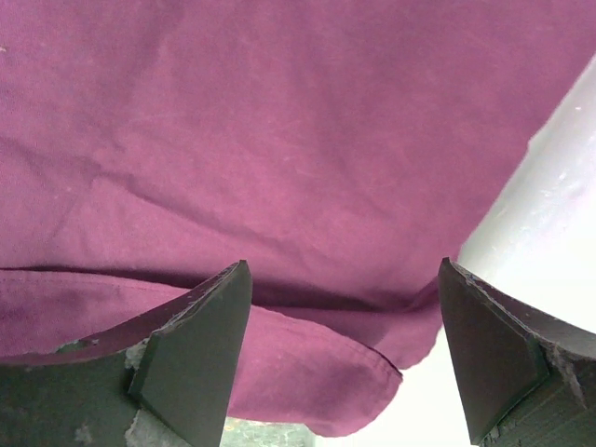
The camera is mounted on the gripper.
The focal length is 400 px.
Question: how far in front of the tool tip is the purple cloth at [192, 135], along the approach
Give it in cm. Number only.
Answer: 8.3

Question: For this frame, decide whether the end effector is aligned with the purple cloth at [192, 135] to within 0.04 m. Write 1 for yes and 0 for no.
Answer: 0

